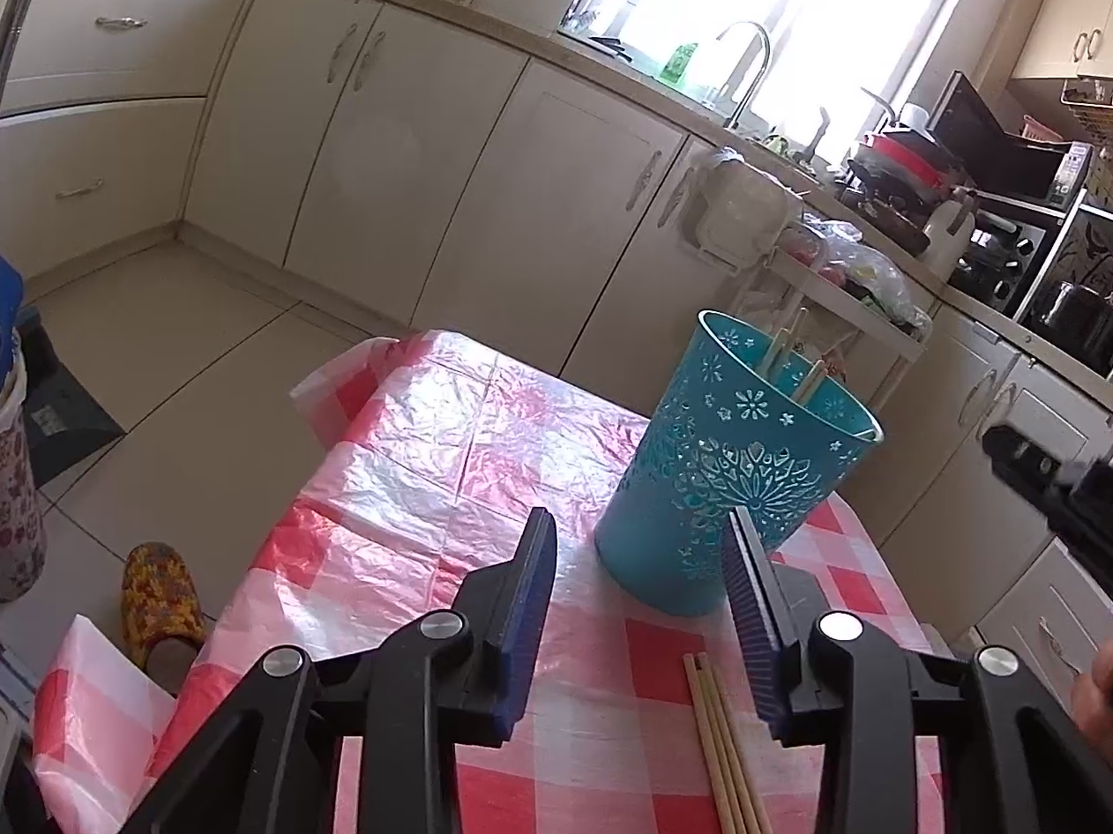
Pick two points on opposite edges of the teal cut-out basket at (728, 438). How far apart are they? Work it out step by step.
Real size ≈ 10.3 cm
Edges: (645, 431), (799, 525)
Apparent size = √((799 − 645)² + (525 − 431)²) = 180 px
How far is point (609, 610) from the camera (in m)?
0.30
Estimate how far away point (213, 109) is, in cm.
90.0
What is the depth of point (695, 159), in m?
1.07
